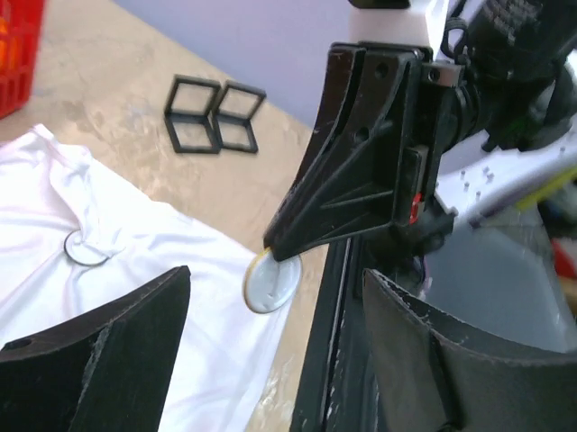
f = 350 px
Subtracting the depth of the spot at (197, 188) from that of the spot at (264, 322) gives -6.9 centimetres.
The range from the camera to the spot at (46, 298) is 31.8 centimetres.
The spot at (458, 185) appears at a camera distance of 46.0 centimetres.
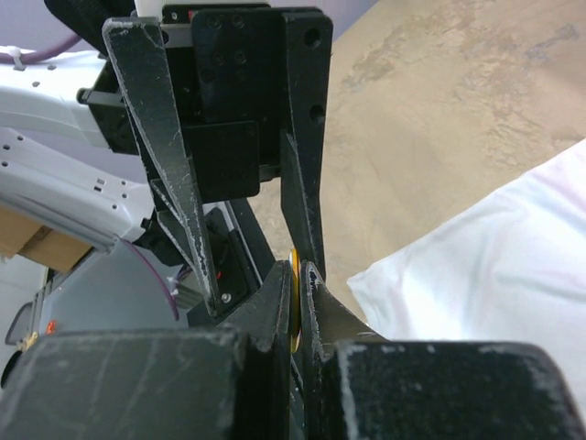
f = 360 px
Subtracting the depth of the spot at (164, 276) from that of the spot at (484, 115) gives -20.2 centimetres.
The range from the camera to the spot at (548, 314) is 30.5 centimetres.
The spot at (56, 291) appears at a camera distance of 84.9 centimetres.
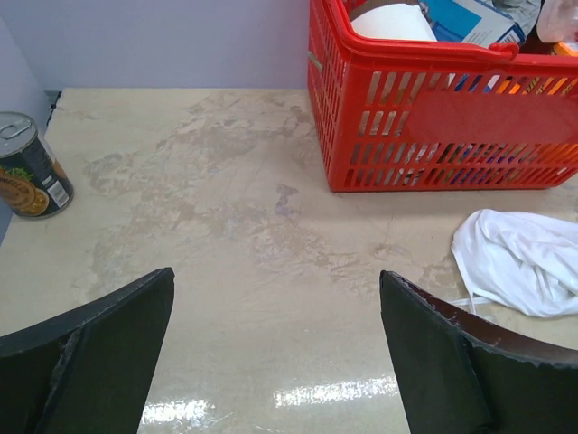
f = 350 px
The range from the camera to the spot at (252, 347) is 37.5 centimetres.
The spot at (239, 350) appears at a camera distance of 37.2 centimetres.
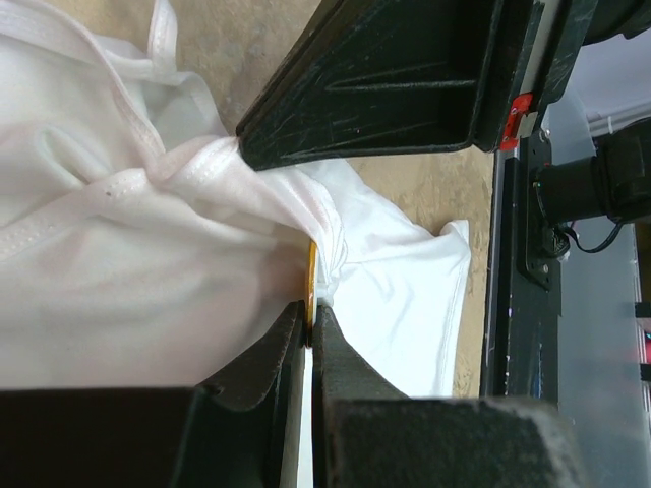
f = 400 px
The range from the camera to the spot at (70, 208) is 12.9 centimetres.
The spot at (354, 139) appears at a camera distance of 14.1 centimetres.
